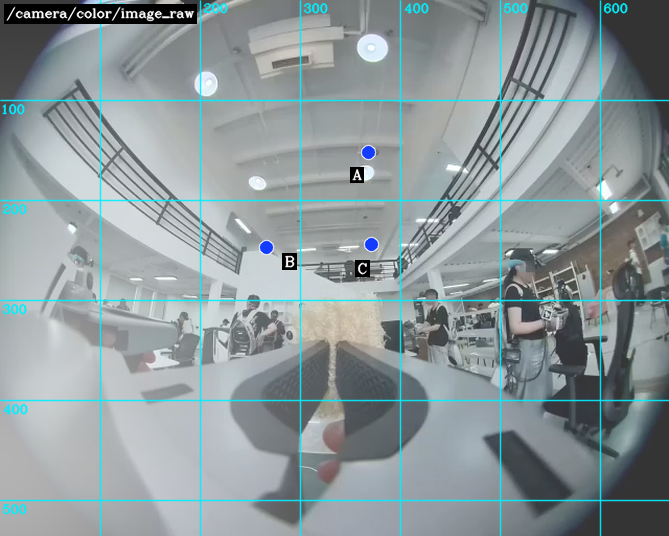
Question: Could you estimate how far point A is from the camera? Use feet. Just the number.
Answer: 14.8

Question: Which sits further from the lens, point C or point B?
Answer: point C

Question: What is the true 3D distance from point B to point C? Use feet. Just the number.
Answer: 19.2

